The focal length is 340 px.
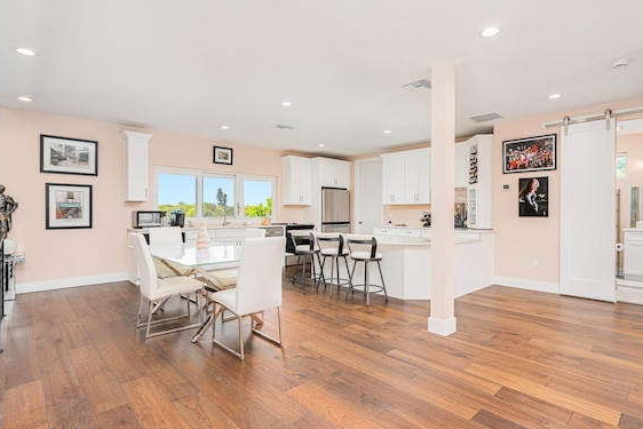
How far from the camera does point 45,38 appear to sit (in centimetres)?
285

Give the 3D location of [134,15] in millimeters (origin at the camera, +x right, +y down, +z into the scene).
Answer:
(-1311, -1399, 2487)

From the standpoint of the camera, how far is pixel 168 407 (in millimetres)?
2032

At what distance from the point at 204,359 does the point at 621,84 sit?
4916mm

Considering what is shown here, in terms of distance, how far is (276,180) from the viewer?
7.55m

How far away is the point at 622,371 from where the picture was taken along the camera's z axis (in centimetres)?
236

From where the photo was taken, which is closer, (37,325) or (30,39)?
(30,39)

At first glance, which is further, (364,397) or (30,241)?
(30,241)

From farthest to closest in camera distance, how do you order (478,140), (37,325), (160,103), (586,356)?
(478,140) → (160,103) → (37,325) → (586,356)

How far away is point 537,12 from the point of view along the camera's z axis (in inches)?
90.7

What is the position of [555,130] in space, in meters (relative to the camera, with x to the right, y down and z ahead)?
(3.26, -1.16, 4.64)

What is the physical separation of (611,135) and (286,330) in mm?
4576

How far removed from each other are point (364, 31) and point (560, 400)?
2.84 metres

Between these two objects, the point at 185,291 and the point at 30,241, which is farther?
the point at 30,241

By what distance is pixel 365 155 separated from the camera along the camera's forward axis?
818 cm

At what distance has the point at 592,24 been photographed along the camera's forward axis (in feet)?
8.04

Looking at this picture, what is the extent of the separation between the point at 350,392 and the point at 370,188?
638 centimetres

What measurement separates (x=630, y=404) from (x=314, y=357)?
80.2 inches

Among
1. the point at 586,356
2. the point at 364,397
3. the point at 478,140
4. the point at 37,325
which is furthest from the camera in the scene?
the point at 478,140

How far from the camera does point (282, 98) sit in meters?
4.22

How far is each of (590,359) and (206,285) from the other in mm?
3400

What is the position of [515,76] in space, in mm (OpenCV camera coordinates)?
(1963, -1399, 3400)

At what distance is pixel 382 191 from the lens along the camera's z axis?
24.7 feet
